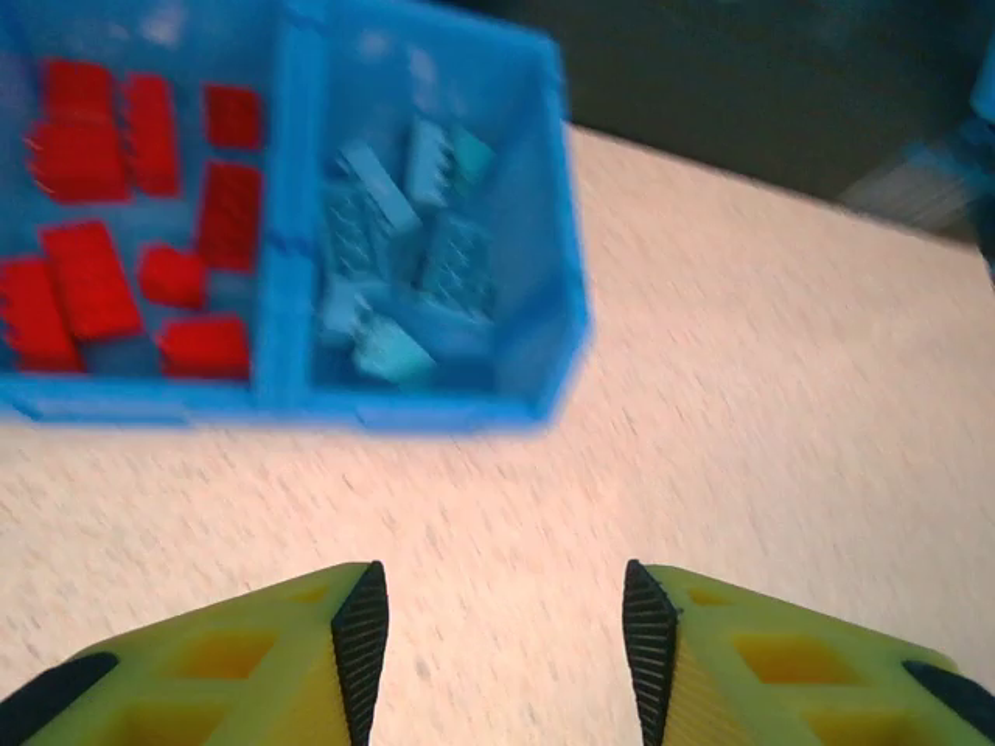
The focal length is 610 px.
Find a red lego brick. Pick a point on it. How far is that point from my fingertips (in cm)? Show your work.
Where the fingertips would meet: pixel (505, 594), depth ≈ 9.3 cm
Red lego brick: pixel (90, 286), depth ≈ 31.6 cm
Forward = object depth - fingertip depth = 31.6 - 9.3 = 22.3 cm
Right of the fingertips ≈ -21.6 cm
Down from the fingertips ≈ -7.9 cm
Total distance = sqrt(forward^2 + right^2 + down^2) = sqrt(22.3^2 + (-21.6)^2 + (-7.9)^2) = 32.0 cm
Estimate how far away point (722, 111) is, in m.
0.509
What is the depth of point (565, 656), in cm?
37.0
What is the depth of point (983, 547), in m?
0.537
